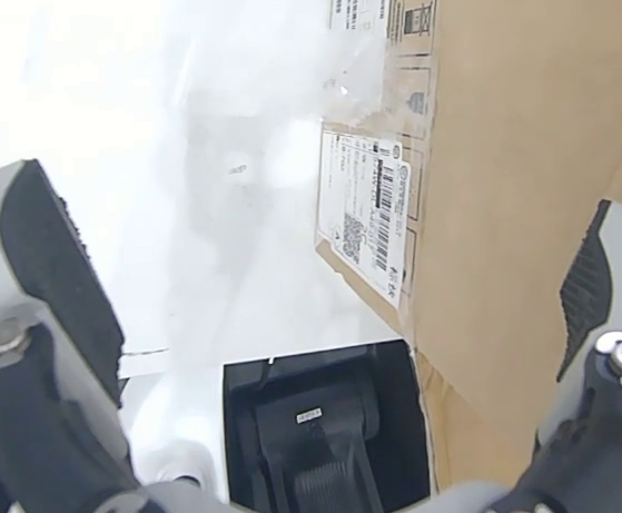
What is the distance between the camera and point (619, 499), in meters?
0.068
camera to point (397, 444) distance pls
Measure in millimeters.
916
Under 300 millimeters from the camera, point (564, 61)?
Yes.
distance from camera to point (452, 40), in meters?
0.200
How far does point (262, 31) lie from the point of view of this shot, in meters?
0.344
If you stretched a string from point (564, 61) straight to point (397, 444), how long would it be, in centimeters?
85.5
